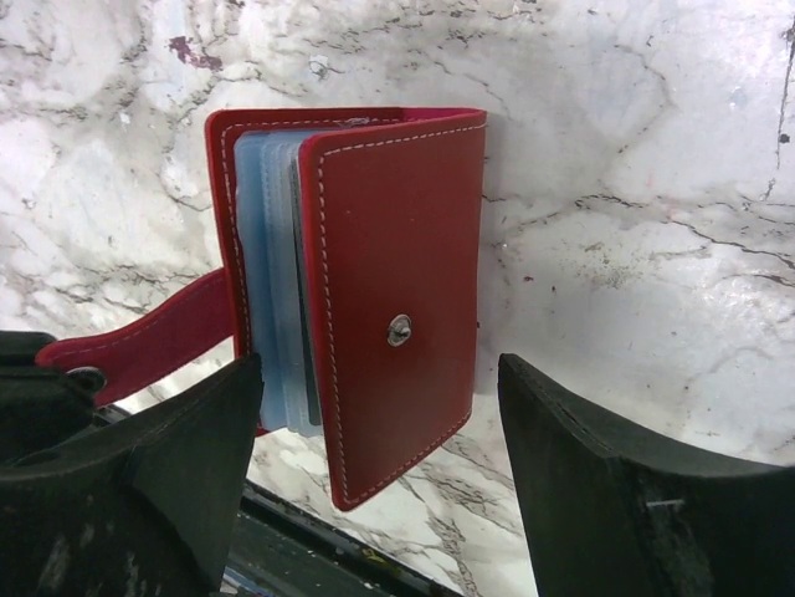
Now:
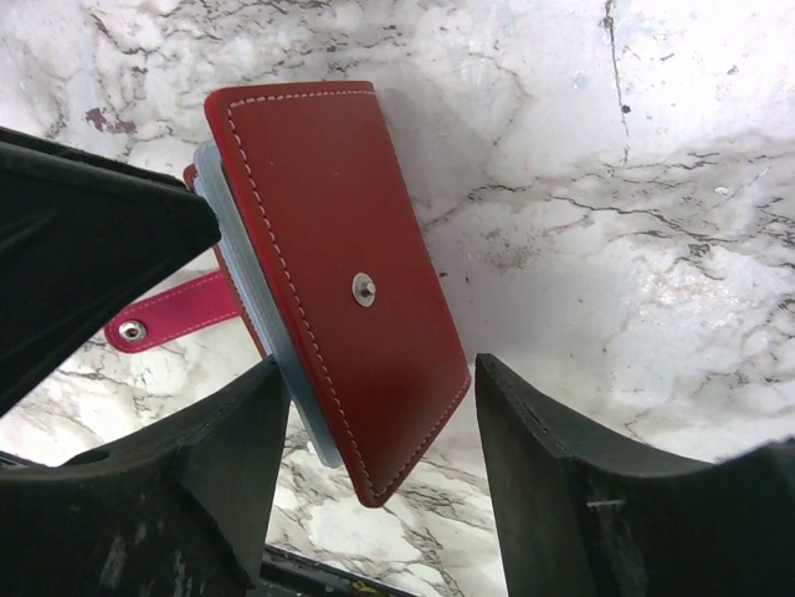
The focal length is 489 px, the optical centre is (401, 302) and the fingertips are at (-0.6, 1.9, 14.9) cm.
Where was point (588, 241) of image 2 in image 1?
[698, 274]
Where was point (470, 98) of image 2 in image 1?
[603, 96]
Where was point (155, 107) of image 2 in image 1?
[247, 46]
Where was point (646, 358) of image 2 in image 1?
[730, 405]
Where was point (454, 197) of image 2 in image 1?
[559, 200]
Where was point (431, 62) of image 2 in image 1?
[568, 48]
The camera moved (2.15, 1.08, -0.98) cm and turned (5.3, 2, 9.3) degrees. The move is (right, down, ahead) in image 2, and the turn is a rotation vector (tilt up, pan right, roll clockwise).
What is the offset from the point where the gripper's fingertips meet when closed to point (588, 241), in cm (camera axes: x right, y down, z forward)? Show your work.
Same point in image 1: (698, 274)
Lens distortion: small
Without the rotation = (698, 274) rotated by (-5.3, -2, -9.3) degrees = (669, 274)
Parallax in x = 669 − 588 = 81 px
Pixels from centre = 669 − 401 = 268 px
Depth = (focal length × move right − pixels from centre × move ahead) / parallax = (489 × 2.15 − 268 × (-0.98)) / 81 = (1051.35 − (-262.64)) / 81 = 1313.99 / 81 = 16.2 cm
Right of the camera = (x − centre x) × depth / focal length = (588 − 401) × 16.2 / 489 = 6.2 cm
Down from the camera = (y − centre y) × depth / focal length = (241 − 302) × 16.2 / 489 = -2.0 cm
From the fingertips = (right, down, depth) − fingertips = (6.2, -2.0, 16.2) − (-0.6, 1.9, 14.9) = (6.8, -3.9, 1.3) cm
Between the fingers? no
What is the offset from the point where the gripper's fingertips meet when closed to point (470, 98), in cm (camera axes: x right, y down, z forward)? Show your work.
Same point in image 1: (603, 96)
Lens distortion: small
Without the rotation = (603, 96) rotated by (-5.3, -2, -9.3) degrees = (546, 123)
Parallax in x = 546 − 470 = 76 px
Pixels from centre = 546 − 401 = 145 px
Depth = (focal length × move right − pixels from centre × move ahead) / parallax = (489 × 2.15 − 145 × (-0.98)) / 76 = (1051.35 − (-142.1)) / 76 = 1193.45 / 76 = 15.7 cm
Right of the camera = (x − centre x) × depth / focal length = (470 − 401) × 15.7 / 489 = 2.2 cm
Down from the camera = (y − centre y) × depth / focal length = (98 − 302) × 15.7 / 489 = -6.5 cm
From the fingertips = (right, down, depth) − fingertips = (2.2, -6.5, 15.7) − (-0.6, 1.9, 14.9) = (2.8, -8.4, 0.8) cm
Between the fingers? no
